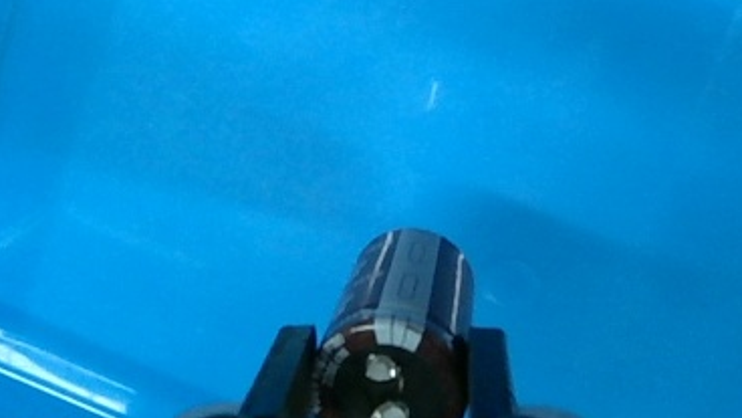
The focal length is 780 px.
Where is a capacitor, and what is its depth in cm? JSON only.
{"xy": [394, 354], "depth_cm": 14.2}
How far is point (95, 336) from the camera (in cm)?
26.2
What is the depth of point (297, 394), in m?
0.140
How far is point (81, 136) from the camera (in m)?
0.242
